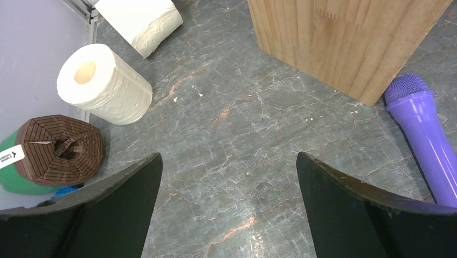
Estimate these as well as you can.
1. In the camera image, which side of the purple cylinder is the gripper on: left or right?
Left.
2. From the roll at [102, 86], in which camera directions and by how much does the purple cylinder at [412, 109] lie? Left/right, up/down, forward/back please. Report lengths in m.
0.395m right, 0.038m down, 0.056m back.
